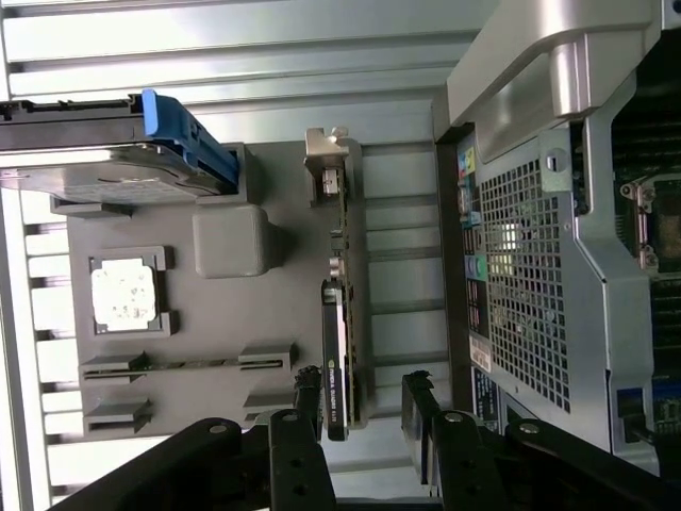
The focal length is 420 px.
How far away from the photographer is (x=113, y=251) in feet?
0.972

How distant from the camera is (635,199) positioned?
296 mm

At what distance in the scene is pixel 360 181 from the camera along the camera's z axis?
12.22 inches

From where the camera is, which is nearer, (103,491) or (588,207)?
(103,491)

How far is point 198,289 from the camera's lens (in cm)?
30.8

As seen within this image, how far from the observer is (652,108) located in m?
0.293

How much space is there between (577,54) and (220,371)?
0.284 m

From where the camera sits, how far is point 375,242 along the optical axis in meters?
0.316

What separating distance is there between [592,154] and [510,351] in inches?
4.60

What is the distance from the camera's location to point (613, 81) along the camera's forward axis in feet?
0.488

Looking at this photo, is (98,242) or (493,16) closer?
(493,16)

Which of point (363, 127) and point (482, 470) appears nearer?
point (482, 470)

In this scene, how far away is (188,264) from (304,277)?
8.6 centimetres

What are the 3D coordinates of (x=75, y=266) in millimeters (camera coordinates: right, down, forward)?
(-194, 4, 305)

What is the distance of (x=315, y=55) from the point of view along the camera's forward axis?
12.23 inches

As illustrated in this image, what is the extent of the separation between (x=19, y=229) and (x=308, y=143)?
0.854 feet

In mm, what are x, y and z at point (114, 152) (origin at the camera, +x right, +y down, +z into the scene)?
(-88, -42, 162)

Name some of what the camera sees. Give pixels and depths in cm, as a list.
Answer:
- gpu (337, 318): 23.4 cm
- case (533, 266): 19.8 cm
